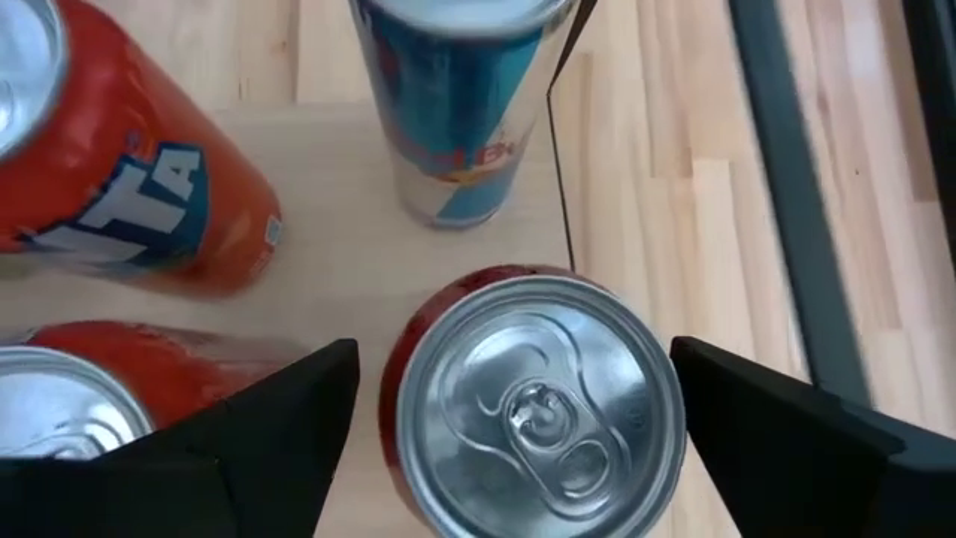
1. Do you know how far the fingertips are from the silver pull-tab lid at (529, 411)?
2.0cm
